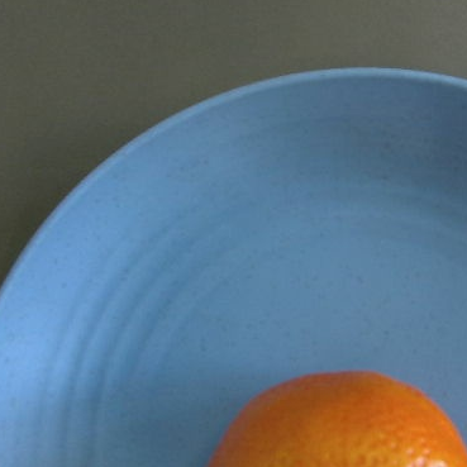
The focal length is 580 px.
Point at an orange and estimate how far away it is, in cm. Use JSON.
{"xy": [330, 441], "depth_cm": 12.3}
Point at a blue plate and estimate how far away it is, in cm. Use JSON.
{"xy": [418, 227], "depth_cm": 18.2}
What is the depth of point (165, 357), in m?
0.186
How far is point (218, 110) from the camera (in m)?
0.168
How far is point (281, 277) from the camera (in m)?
0.187
